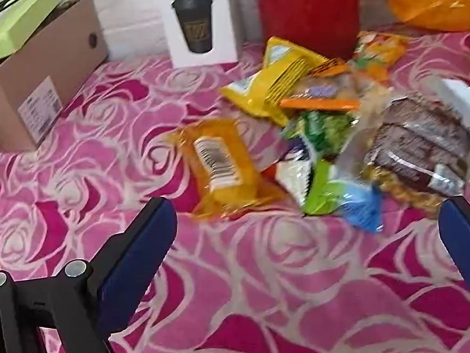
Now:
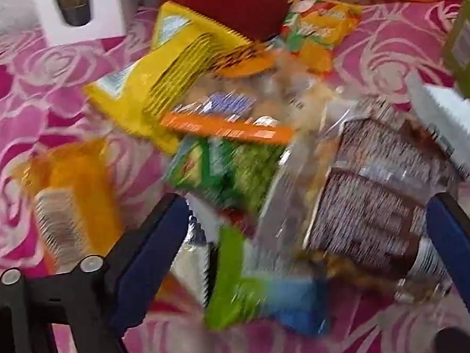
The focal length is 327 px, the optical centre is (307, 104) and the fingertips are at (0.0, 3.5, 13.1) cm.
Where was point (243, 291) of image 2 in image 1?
[329, 190]
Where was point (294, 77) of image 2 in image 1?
[361, 80]
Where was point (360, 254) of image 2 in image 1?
[399, 168]
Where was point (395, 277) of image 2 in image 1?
[422, 187]
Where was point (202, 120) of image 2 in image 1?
[305, 101]
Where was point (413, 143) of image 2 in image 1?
[435, 113]
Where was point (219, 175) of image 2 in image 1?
[315, 135]
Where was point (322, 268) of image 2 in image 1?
[377, 181]
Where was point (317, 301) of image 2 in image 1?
[374, 204]
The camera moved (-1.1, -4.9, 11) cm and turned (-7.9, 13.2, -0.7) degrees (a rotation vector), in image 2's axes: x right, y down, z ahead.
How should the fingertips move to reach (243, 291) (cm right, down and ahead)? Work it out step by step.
In image 1: (329, 190)
Lens distortion: too large to triangulate
Depth by eye ≈ 11.9 cm
Right of the camera ≈ -2.7 cm
Down from the camera ≈ 7.8 cm
Offset = (right, down, depth) - fingertips = (-2.7, 7.8, 11.9) - (0.0, 3.5, 13.1) = (-2.7, 4.3, -1.2) cm
If I closed now, would that point be between the fingertips? no
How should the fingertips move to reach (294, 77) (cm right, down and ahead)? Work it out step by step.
In image 1: (361, 80)
Lens distortion: small
With the camera's turn undone = (361, 80) rotated by (7.9, -13.2, 0.7) degrees = (286, 34)
Disparity in y = 34 - 77 = -43 px
Pixels from centre = 34 - 104 = -70 px
Depth = (focal length * move down - pixels from centre * move ahead) / disparity = (327 * (-4.9) - (-70) * 11) / (-43) = (-1602.3 - (-770)) / (-43) = -832.3 / (-43) = 19.4 cm
Right of the camera = (x - centre x) * depth / focal length = (294 - 307) * 19.4 / 327 = -0.8 cm
Down from the camera = (y - centre y) * depth / focal length = (77 - 104) * 19.4 / 327 = -1.6 cm
Offset = (right, down, depth) - fingertips = (-0.8, -1.6, 19.4) - (0.0, 3.5, 13.1) = (-0.8, -5.1, 6.3) cm
If I closed now, would that point be between the fingertips? no
